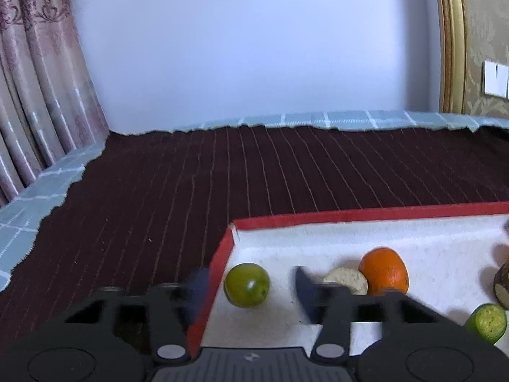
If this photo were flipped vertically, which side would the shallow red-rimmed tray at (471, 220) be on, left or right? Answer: Right
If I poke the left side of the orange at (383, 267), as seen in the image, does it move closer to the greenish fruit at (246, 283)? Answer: No
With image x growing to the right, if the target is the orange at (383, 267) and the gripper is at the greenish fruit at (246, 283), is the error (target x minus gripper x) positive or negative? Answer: Positive
